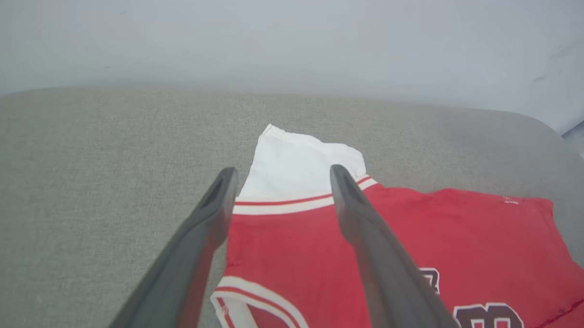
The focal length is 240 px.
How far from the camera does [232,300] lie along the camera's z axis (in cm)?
19.9

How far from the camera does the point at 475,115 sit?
0.465 metres

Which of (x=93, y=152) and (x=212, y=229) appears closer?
(x=212, y=229)

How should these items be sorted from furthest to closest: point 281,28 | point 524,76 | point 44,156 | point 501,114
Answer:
point 524,76 > point 501,114 > point 281,28 > point 44,156

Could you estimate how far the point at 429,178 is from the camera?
0.320m

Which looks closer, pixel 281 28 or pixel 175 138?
pixel 175 138

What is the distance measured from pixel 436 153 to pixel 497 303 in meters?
0.202

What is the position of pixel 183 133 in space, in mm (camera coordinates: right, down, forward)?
(-138, -40, 301)

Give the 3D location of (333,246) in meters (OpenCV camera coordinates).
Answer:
(0.041, 0.083, 0.239)

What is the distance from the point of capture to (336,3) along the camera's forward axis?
412 millimetres

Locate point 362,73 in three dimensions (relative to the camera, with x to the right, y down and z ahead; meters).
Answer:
(0.163, -0.212, 0.539)

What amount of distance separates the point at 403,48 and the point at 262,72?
0.312 metres

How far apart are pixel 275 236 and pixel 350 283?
82 mm

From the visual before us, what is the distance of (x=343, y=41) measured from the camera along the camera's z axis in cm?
47.1

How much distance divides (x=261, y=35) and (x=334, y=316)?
45.8cm

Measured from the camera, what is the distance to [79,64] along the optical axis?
44.2cm

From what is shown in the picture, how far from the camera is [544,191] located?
354mm

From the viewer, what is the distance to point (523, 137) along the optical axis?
44.6 centimetres

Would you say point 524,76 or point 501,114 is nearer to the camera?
point 501,114

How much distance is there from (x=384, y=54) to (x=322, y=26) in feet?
0.526

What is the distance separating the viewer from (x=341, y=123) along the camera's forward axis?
36.7 centimetres

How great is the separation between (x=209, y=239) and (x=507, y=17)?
0.722 meters

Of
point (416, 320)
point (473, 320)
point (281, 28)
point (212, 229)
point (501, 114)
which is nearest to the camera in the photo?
point (416, 320)
